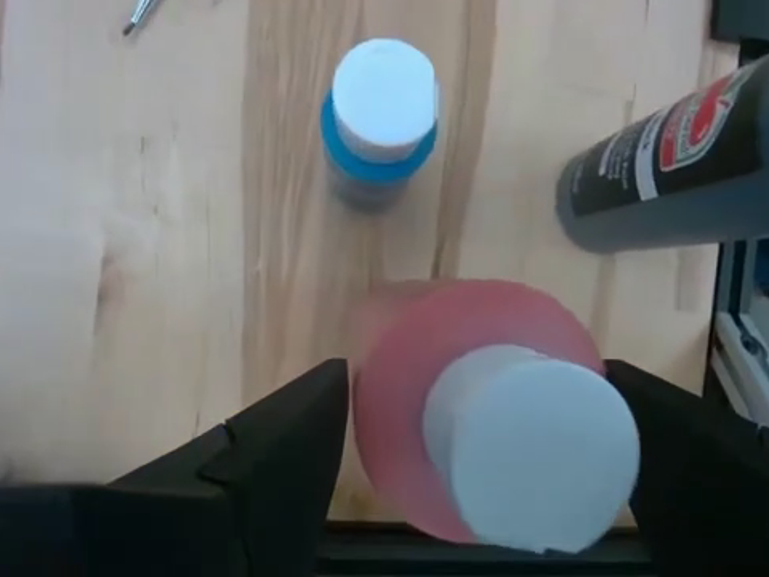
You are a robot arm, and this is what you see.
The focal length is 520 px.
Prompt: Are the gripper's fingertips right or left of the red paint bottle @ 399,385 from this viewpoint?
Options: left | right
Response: right

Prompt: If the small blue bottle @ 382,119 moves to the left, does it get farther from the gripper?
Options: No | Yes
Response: Yes

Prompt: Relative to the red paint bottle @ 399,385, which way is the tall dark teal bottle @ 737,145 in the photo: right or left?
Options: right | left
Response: right

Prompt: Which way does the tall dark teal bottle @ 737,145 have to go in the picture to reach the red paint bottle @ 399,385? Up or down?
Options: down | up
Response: down

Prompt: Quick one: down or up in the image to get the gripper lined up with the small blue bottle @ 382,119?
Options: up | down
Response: up

